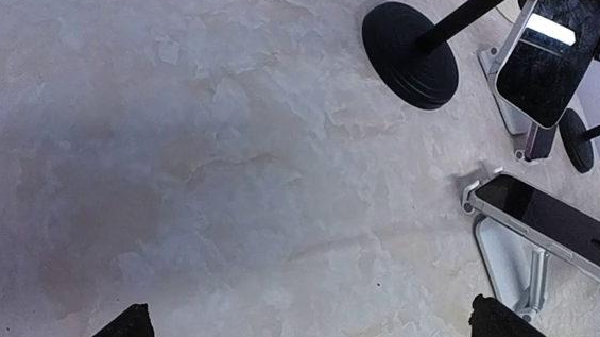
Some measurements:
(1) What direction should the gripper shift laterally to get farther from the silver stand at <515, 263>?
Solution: left
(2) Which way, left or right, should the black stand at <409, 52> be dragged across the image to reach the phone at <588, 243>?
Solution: right
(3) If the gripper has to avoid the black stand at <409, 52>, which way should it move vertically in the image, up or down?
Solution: down
